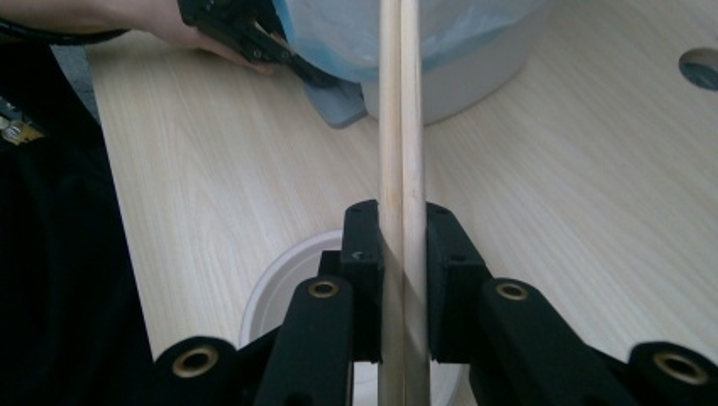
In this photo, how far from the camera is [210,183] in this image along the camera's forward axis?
31.9 centimetres

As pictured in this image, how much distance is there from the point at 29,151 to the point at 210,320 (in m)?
0.317

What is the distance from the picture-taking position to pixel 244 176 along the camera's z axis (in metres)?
0.319

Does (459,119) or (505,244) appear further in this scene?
(459,119)

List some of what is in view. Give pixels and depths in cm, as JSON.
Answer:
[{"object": "chopsticks", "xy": [400, 102], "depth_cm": 10.3}, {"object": "bowl", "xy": [280, 288], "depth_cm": 24.1}]

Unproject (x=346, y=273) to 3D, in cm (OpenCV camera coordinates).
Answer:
(-0.3, 1.5, 7.6)

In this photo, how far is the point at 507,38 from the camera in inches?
10.63

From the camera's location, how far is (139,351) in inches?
13.29

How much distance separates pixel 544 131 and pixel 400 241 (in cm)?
27.3

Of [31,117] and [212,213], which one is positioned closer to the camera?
[212,213]

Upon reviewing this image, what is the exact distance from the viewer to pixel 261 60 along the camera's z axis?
0.983 feet

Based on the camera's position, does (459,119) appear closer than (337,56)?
No

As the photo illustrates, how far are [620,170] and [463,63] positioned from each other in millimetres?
154

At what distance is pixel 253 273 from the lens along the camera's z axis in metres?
0.284

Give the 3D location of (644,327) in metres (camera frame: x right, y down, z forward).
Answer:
(0.191, 0.083, 0.244)

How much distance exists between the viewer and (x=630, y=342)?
241 millimetres

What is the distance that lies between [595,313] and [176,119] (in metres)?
0.384

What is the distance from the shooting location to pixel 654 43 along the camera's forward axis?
335mm
